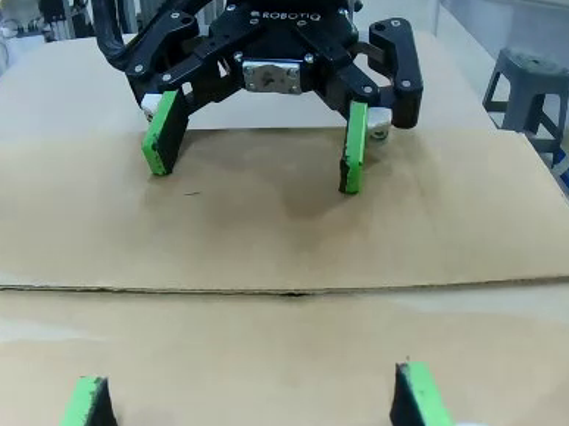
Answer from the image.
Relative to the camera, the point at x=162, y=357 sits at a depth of 17 cm.
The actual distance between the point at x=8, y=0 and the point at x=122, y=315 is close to 224 cm.
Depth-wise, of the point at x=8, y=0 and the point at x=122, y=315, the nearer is the point at x=122, y=315.
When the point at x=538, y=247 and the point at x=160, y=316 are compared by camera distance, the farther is the point at x=538, y=247.
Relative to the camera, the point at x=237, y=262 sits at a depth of 21 cm.
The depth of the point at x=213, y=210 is 24 cm.
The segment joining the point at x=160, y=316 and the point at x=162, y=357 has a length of 2 cm.
